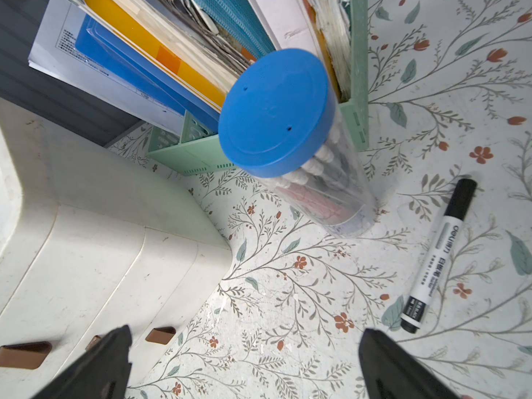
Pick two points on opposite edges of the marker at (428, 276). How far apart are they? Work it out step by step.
Real span ≈ 14.4 cm
Edges: (406, 330), (470, 179)
Span in the image = √((470 - 406)² + (330 - 179)²) = 164 px
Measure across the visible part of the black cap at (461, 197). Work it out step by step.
Real span ≈ 3.7 cm
Edges: (453, 216), (469, 179)
Span in the image = √((469 - 453)² + (216 - 179)²) = 40 px
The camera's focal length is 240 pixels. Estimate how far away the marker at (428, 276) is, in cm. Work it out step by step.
Depth = focal length · real span / span in the image = 240 · 14.4 / 164 = 21.1 cm
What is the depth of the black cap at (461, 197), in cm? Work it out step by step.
Depth = focal length · real span / span in the image = 240 · 3.7 / 40 = 22.2 cm
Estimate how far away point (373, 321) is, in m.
0.249
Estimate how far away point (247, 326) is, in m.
0.323
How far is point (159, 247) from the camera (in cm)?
25.4
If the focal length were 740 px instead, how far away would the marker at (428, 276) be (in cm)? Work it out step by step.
Depth = focal length · real span / span in the image = 740 · 14.4 / 164 = 65.0 cm
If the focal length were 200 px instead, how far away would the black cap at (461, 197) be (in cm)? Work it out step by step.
Depth = focal length · real span / span in the image = 200 · 3.7 / 40 = 18.5 cm
